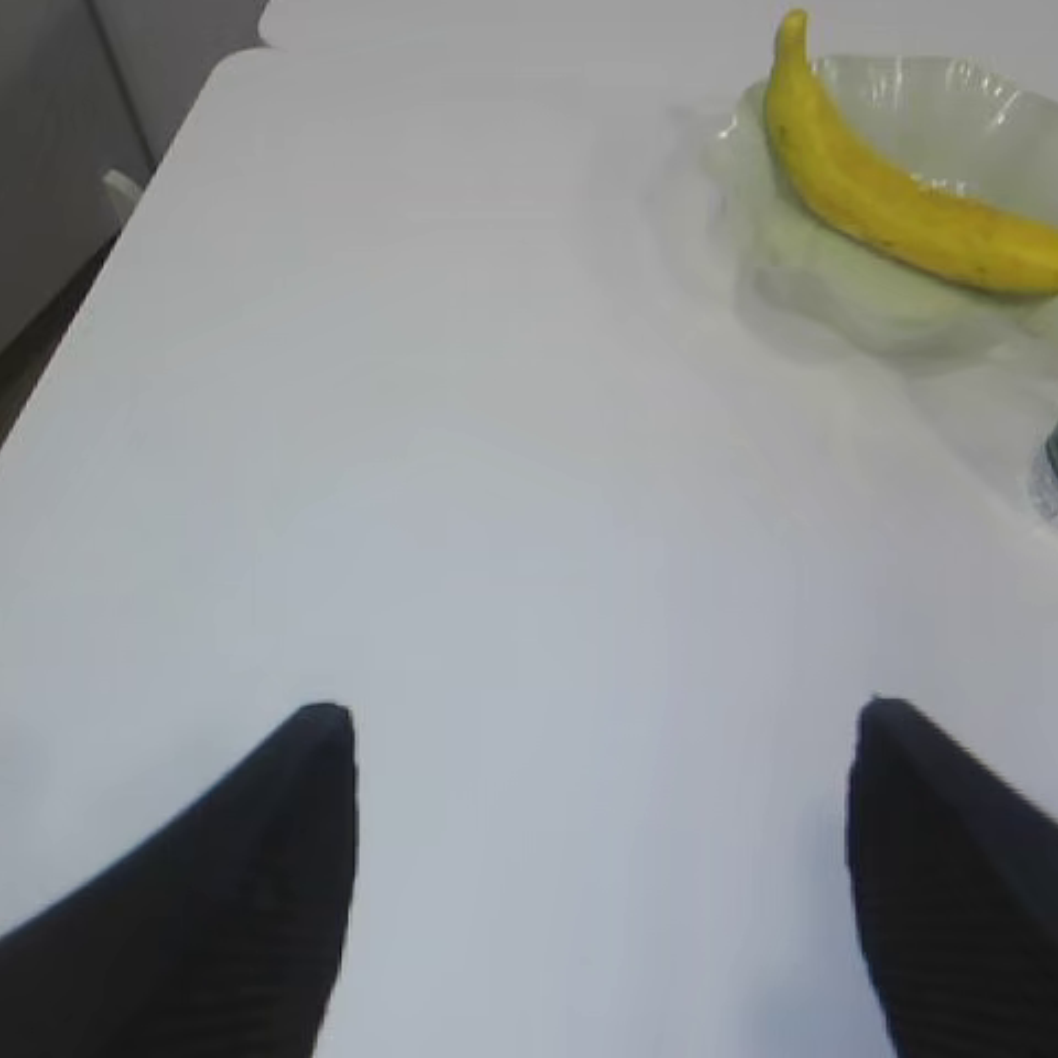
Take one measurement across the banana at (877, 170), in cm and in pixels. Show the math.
Physical span ~ 16.9 cm
Edge pixels: (769, 79), (1026, 295)
Span in pixels = sqrt((1026 - 769)**2 + (295 - 79)**2) = 336 px
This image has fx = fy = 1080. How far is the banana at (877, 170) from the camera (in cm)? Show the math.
Distance from the camera = focal length * physical span / span in pixels = 1080 * 16.9 / 336 = 54.3 cm
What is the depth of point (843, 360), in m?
0.539
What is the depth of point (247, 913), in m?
0.086
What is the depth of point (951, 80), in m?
0.597
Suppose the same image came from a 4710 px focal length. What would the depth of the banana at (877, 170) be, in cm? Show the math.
Distance from the camera = focal length * physical span / span in pixels = 4710 * 16.9 / 336 = 236.9 cm
